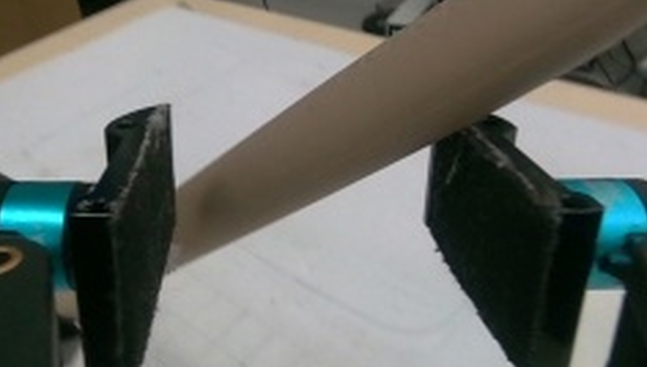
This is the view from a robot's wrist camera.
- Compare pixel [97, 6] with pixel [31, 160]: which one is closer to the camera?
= pixel [31, 160]
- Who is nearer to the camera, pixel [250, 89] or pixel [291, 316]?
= pixel [291, 316]
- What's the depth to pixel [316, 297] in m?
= 0.317
